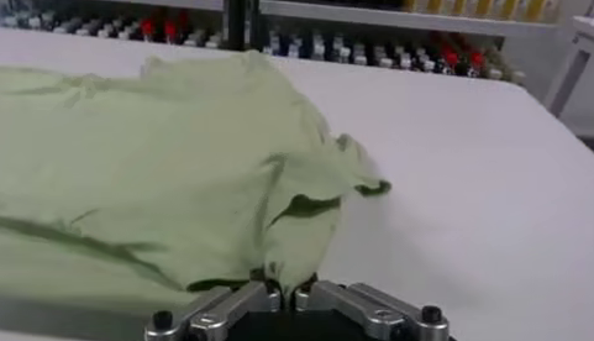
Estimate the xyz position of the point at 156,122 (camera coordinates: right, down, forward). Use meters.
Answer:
(-0.142, -0.047, 0.404)

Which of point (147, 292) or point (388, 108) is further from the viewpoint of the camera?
point (388, 108)

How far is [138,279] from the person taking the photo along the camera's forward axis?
0.835 feet

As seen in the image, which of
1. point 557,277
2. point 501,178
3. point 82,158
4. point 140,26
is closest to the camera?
point 557,277

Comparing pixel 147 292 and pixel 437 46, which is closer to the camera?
pixel 147 292

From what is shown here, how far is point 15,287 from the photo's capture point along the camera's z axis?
0.224 metres

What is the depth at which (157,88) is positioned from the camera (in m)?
0.465

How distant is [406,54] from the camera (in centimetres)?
139.0

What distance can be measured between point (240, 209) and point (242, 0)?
1.035 m

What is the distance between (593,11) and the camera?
3.835 feet

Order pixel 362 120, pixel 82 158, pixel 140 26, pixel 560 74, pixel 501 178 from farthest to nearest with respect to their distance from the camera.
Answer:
pixel 140 26, pixel 560 74, pixel 362 120, pixel 501 178, pixel 82 158

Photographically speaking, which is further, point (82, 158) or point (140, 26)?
point (140, 26)

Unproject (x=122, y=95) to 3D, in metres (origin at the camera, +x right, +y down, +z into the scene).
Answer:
(-0.193, -0.082, 0.444)

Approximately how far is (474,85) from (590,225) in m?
0.298

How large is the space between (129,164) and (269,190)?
129 millimetres

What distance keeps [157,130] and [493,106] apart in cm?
42.0

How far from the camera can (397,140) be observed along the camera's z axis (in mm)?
444

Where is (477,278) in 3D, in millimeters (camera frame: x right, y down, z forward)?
(125, 75, 289)

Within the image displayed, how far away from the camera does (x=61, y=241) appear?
262mm

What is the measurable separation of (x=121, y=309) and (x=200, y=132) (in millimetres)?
192

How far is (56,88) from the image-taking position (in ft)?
1.457

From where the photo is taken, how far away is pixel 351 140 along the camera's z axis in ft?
1.311

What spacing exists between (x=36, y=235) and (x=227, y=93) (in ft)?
0.848
